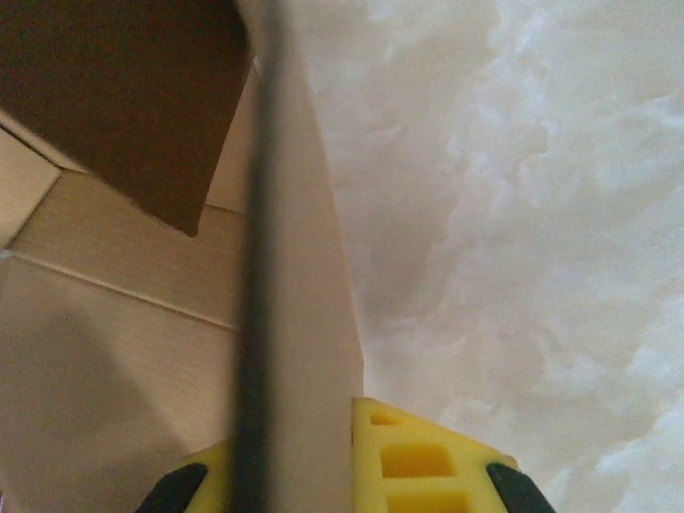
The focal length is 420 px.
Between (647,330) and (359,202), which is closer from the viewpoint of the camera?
(647,330)

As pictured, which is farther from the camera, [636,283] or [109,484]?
[109,484]

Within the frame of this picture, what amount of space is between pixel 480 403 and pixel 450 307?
0.037 metres

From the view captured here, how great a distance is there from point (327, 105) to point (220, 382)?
0.124 m

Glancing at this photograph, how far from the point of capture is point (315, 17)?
19.0 centimetres

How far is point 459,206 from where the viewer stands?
0.536 feet

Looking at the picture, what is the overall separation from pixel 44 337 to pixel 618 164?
0.236m

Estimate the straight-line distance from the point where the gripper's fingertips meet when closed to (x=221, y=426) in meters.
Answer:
0.088

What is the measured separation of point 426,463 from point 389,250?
10.6 cm

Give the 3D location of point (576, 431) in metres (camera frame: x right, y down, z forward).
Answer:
(0.081, 0.059, 0.144)

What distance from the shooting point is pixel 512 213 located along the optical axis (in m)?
0.157

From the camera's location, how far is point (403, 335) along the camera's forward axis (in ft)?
0.542

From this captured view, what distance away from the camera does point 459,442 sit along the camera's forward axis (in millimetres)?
70

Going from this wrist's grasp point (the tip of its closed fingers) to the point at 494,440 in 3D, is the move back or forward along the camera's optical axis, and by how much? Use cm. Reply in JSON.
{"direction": "forward", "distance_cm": 5.9}

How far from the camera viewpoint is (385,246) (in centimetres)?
17.1

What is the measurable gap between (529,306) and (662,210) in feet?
0.179

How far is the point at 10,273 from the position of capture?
18.5 cm

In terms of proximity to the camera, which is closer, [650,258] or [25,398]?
[650,258]

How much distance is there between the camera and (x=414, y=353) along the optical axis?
0.163 m

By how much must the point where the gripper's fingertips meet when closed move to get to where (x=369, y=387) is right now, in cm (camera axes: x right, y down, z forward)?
(1.0, 1.5, 7.3)

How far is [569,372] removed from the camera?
147 millimetres

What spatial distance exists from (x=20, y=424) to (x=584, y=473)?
216mm

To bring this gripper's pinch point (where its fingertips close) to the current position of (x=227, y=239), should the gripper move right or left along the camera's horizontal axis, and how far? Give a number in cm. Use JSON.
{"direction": "left", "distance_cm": 4.9}

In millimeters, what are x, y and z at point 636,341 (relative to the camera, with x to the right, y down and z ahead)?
(100, 27, 142)

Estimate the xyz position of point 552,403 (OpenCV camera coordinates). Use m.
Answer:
(0.074, 0.050, 0.148)
